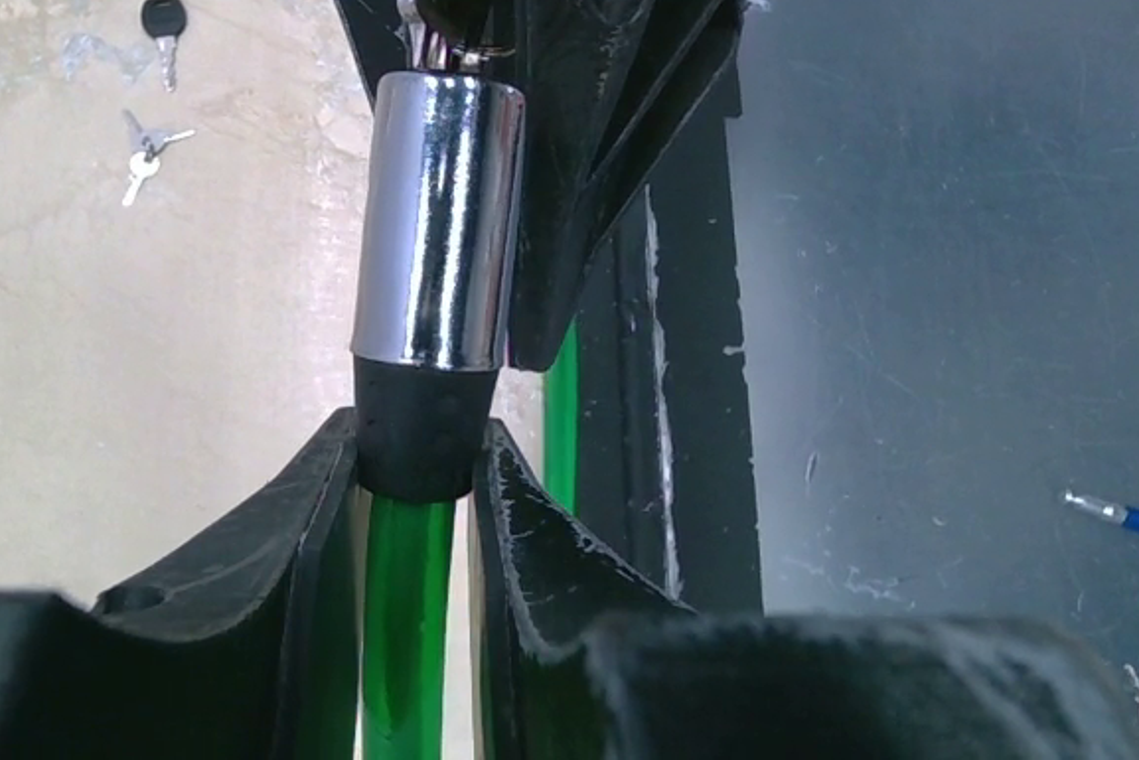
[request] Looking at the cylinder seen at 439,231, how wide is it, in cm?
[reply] I'd put it at 2.0 centimetres.
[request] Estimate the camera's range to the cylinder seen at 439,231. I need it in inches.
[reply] Maybe 4.4 inches.
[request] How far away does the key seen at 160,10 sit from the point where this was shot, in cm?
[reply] It's roughly 52.4 centimetres from the lens.
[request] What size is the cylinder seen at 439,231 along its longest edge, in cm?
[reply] It comes to about 3.8 centimetres.
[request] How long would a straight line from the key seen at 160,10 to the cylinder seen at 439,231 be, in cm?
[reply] Approximately 48.3 centimetres.
